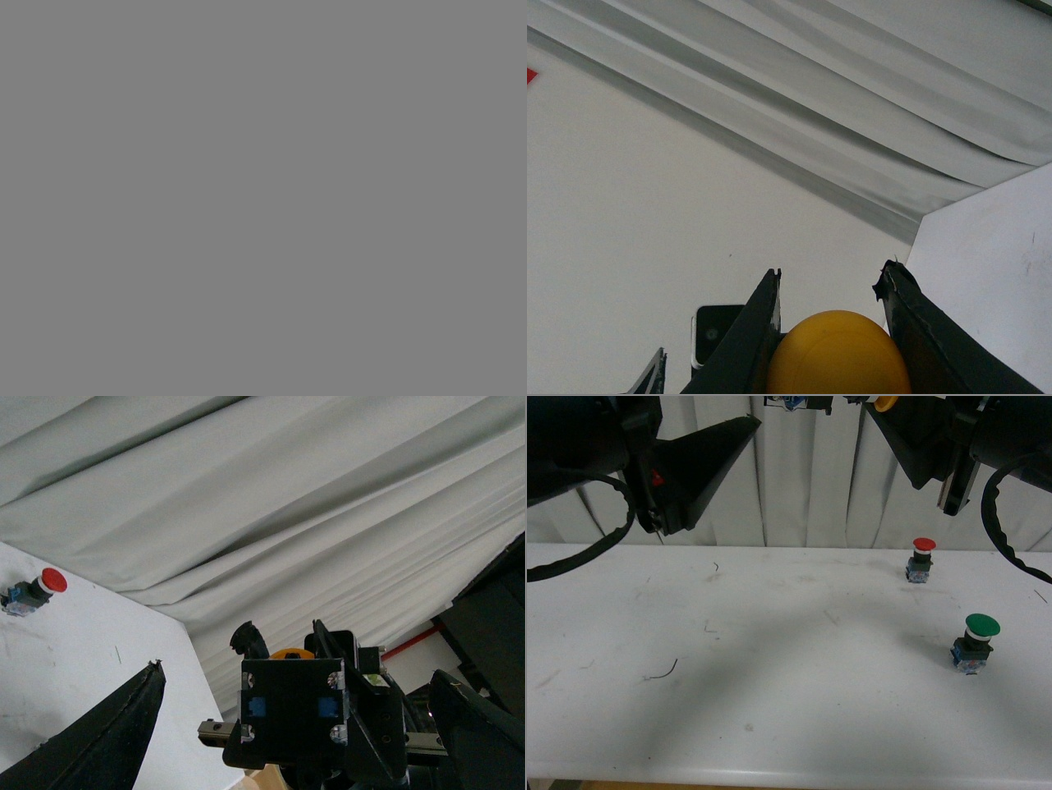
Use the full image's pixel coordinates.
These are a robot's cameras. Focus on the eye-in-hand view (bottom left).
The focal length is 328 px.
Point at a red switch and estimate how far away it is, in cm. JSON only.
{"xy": [32, 589], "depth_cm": 43.1}
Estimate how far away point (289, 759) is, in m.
0.138
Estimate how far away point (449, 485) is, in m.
0.933
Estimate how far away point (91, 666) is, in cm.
53.4
